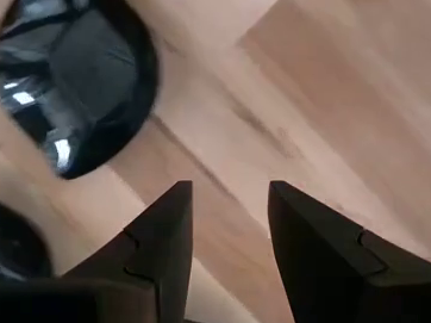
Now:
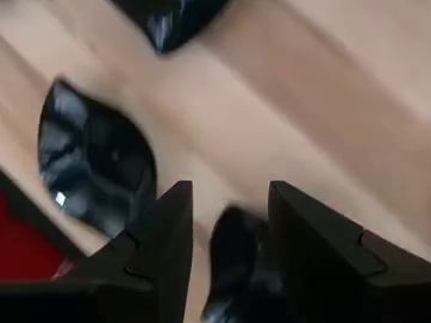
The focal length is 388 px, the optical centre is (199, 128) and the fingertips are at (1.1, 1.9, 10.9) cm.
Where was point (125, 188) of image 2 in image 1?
[21, 275]
